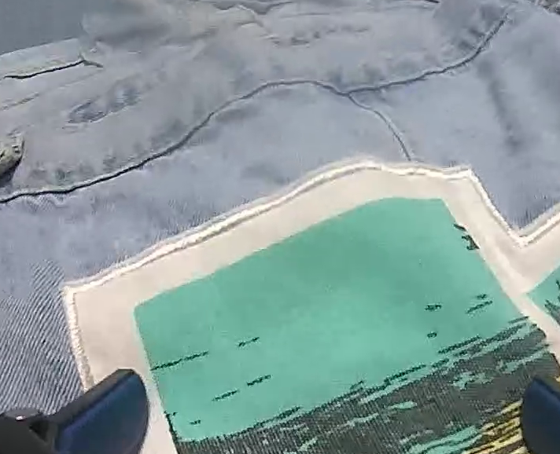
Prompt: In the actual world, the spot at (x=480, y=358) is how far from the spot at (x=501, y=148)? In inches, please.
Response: 3.5 inches

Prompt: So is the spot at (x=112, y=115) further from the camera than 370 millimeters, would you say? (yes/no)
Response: no

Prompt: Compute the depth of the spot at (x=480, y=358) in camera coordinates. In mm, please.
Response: 139 millimeters

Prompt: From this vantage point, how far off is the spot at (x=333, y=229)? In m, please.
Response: 0.172 meters

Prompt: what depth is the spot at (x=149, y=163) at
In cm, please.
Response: 22.3 centimeters

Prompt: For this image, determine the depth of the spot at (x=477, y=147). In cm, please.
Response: 20.0 centimeters

